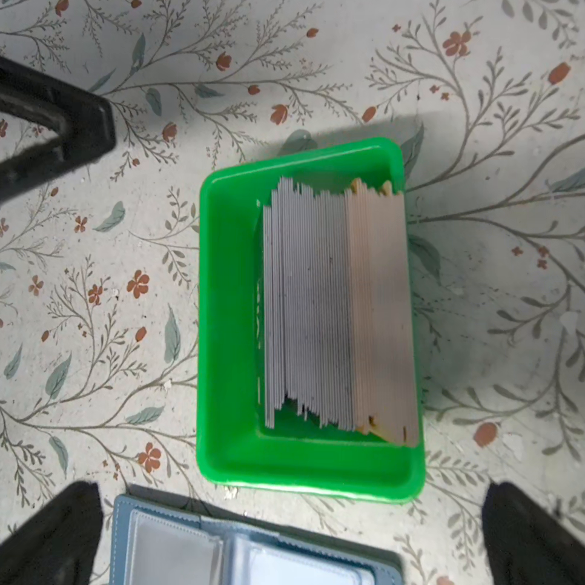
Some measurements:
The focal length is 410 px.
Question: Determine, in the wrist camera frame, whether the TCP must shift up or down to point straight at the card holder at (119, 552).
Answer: down

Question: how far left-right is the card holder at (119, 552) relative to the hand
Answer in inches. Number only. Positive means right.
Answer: -4

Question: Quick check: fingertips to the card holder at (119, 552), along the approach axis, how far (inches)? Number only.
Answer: 3

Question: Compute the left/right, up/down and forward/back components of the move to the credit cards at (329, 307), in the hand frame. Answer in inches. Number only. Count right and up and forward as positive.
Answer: (1, 0, 3)

